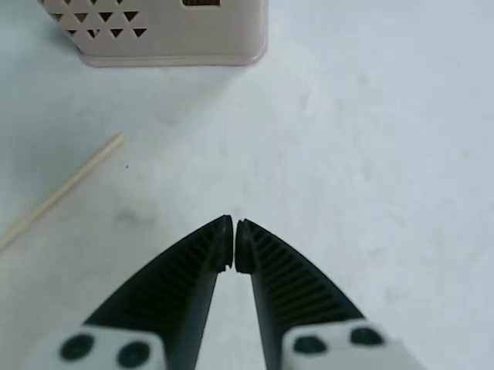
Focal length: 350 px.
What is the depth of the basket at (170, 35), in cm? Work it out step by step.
Physical size ≈ 13.6 cm
Opposite edges: (65, 33), (267, 33)
Size in pixels = 267 - 65 = 202 px
Depth = focal length · physical size / size in pixels = 350 · 13.6 / 202 = 23.6 cm
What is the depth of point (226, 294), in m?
0.22
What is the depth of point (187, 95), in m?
0.26
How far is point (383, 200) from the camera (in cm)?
22.7
